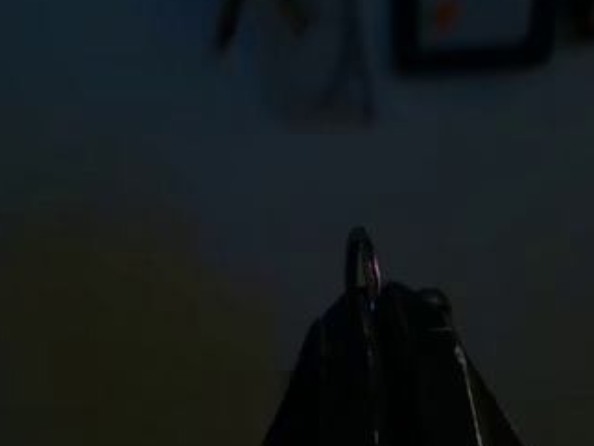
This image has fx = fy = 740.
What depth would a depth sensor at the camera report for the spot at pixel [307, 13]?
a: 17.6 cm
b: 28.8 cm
b

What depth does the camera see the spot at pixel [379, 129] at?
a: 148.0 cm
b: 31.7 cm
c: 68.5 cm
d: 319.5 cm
b

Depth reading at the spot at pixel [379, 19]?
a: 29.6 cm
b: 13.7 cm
a

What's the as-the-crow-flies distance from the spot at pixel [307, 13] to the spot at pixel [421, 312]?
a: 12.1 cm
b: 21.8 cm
b

